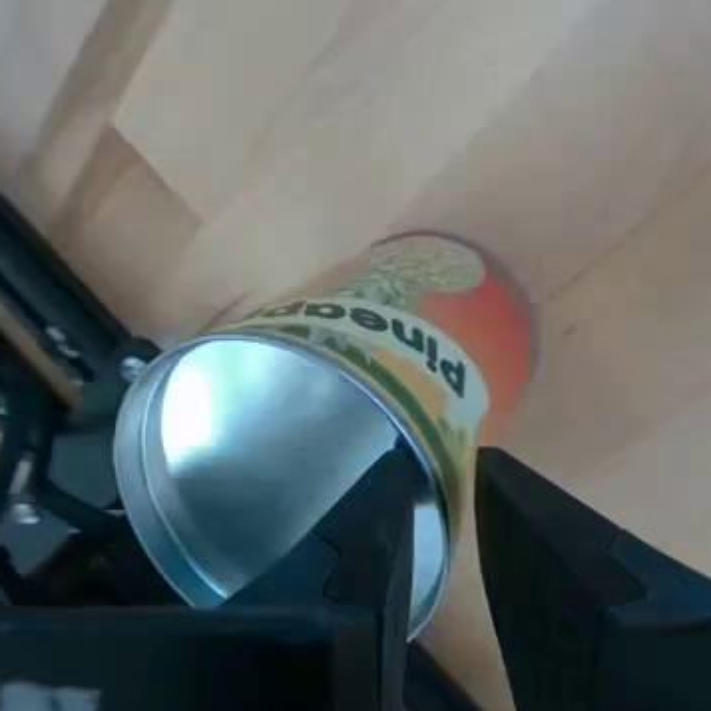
What about the can, within 4.2 cm of the jaw tips?
A) No B) Yes

B)

